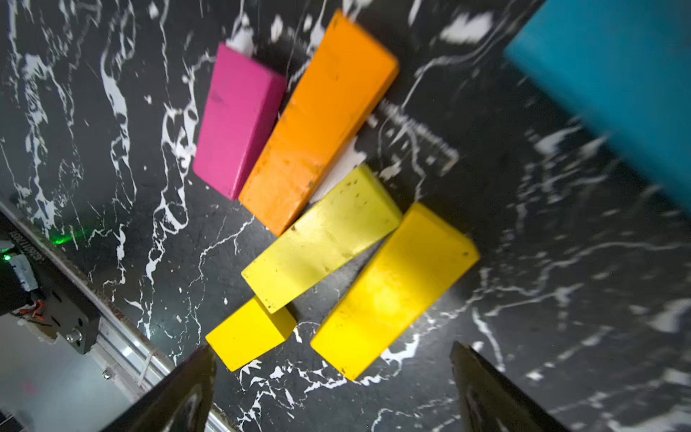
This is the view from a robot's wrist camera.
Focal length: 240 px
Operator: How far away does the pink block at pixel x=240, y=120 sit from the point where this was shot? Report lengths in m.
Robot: Maybe 0.110 m.
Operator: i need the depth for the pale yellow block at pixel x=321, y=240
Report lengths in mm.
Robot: The camera is 114 mm from the pale yellow block at pixel x=321, y=240.
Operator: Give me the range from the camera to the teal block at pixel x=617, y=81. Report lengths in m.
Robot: Around 0.068 m.
